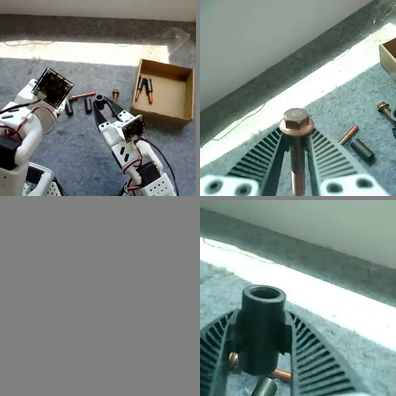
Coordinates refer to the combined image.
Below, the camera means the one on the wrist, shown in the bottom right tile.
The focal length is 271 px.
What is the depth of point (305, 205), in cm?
50.5
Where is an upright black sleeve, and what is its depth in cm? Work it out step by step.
Position in the image: (262, 322)
Edges: (261, 285), (261, 374)
Size in pixels = 374 - 285 = 89 px
Physical size ~ 3.8 cm
Depth = focal length * physical size / size in pixels = 271 * 3.8 / 89 = 11.6 cm
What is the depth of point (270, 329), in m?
0.110
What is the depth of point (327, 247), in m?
0.513
